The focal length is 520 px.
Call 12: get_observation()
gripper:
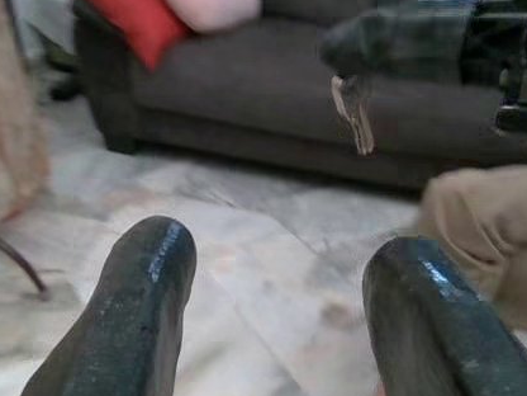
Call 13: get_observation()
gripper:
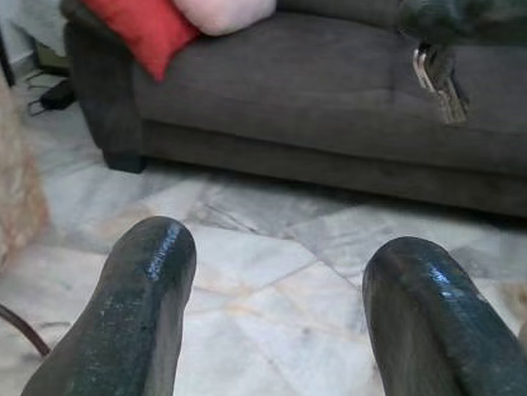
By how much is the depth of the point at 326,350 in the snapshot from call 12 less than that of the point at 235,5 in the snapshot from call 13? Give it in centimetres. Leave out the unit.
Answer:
21.3
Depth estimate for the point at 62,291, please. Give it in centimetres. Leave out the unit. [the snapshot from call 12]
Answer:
121.3
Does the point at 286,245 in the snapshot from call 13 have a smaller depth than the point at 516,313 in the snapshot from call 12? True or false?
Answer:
False
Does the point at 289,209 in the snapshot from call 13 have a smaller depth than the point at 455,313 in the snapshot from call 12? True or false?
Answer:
False
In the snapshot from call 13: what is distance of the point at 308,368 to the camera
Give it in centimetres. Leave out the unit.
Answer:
101.5
